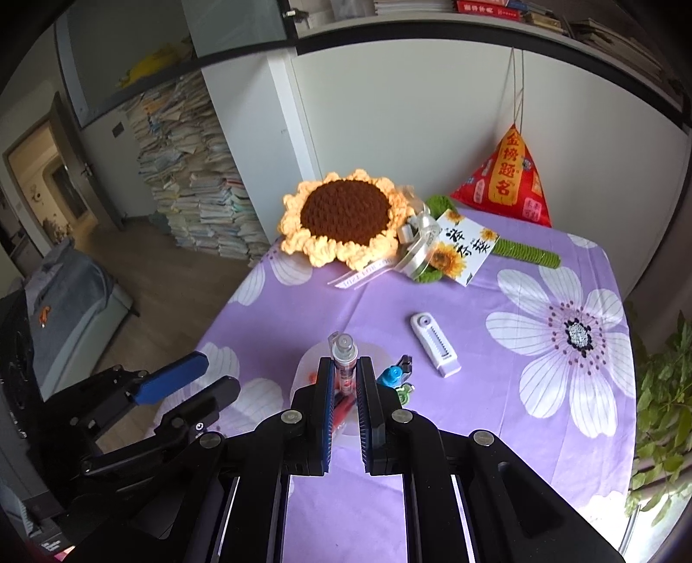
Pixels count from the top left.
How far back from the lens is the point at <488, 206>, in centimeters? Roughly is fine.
about 44 cm
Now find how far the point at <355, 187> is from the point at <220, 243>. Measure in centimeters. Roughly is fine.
about 113 cm
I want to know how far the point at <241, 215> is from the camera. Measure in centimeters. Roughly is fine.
about 103 cm
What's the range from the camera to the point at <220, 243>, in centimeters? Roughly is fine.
about 127 cm
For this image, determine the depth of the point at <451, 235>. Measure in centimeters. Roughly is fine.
about 34 cm
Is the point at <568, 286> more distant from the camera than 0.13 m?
yes
